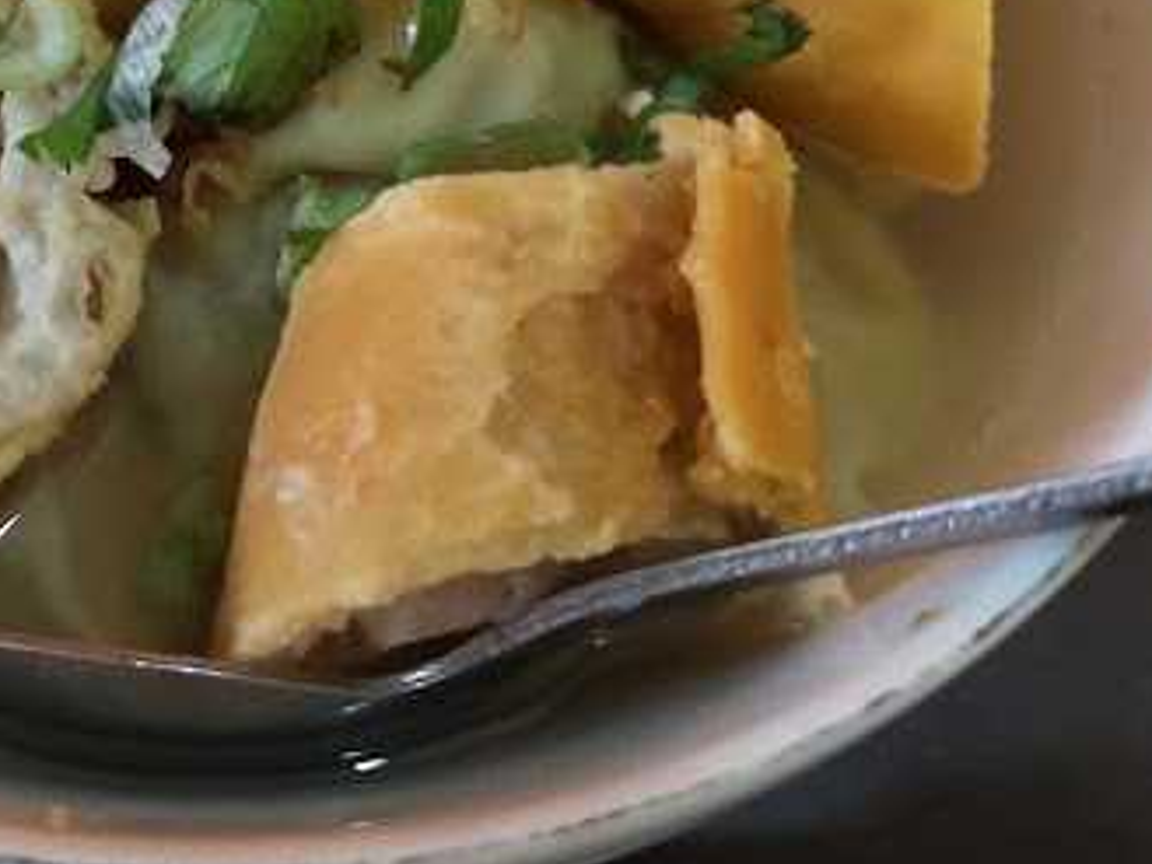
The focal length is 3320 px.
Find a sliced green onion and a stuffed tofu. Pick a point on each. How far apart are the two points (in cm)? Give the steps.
Sliced green onion: pixel (260, 19), depth ~ 24.9 cm
Stuffed tofu: pixel (519, 397), depth ~ 23.1 cm
Difference in the image plane ~ 3.1 cm
Depth difference = 24.9 - 23.1 = 1.8 cm
Total distance = sqrt(difference in the image plane**2 + depth difference**2) = sqrt(3.1**2 + 1.8**2) = 3.6 cm
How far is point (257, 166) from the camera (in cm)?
25.6
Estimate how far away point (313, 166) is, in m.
0.256
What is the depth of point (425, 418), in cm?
22.8
